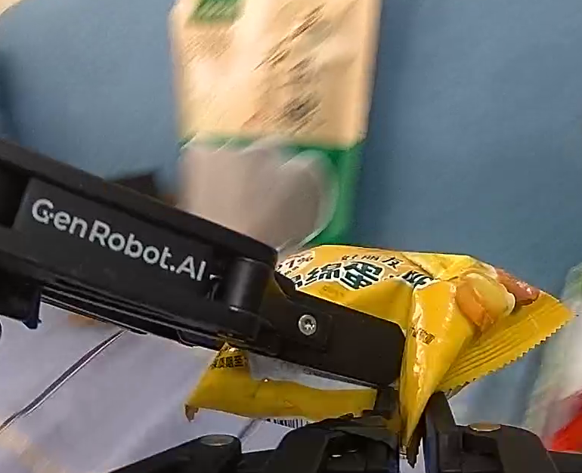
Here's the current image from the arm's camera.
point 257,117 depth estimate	40 centimeters
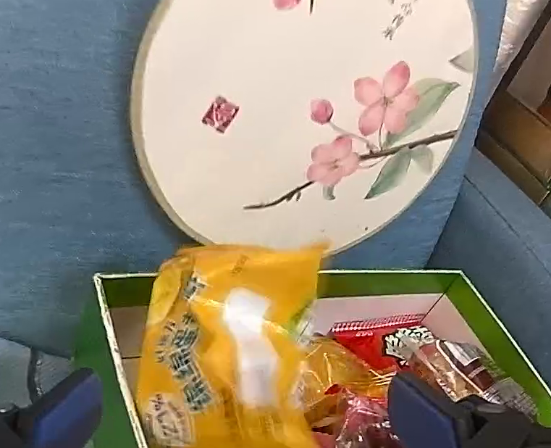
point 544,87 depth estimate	55 centimeters
